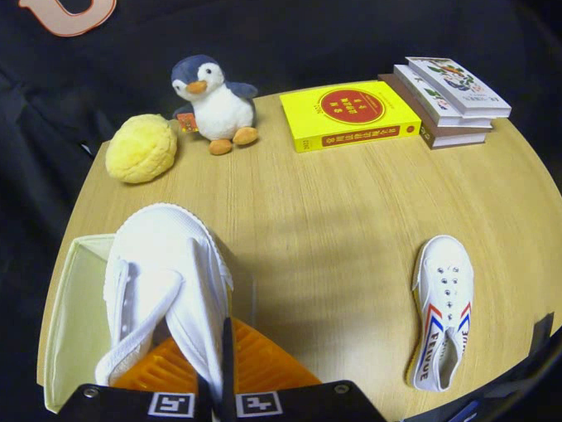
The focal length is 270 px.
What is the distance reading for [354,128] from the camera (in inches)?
18.18

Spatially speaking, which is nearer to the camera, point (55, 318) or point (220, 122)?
point (55, 318)

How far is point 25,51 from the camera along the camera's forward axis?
1.341 feet

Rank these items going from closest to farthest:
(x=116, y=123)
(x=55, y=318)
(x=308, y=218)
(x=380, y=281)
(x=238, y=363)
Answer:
(x=238, y=363) < (x=55, y=318) < (x=380, y=281) < (x=308, y=218) < (x=116, y=123)

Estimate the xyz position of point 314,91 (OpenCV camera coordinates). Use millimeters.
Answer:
(88, -300, 553)

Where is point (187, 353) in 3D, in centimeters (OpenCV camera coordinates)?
(-3.5, 6.9, 9.4)

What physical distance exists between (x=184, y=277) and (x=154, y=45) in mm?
719

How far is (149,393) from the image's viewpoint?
0.059 meters

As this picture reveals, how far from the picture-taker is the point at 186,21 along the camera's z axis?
0.476 metres

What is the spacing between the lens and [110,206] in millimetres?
495

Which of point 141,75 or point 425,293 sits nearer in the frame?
point 425,293

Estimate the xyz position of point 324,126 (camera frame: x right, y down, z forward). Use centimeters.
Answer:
(8.7, -17.5, 47.6)

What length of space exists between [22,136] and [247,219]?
85.6 centimetres

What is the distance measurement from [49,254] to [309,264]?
2.913 feet

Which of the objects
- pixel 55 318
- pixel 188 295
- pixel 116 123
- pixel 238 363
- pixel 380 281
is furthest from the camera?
pixel 116 123

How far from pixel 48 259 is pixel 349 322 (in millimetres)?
945

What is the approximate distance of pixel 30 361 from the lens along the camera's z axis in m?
0.427

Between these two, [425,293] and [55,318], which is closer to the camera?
[55,318]

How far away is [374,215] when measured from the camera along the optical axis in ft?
1.324

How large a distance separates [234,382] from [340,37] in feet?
2.410

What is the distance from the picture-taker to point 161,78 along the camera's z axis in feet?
2.049

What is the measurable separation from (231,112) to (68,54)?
1.986 ft

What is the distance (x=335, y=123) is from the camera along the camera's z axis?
1.572 feet
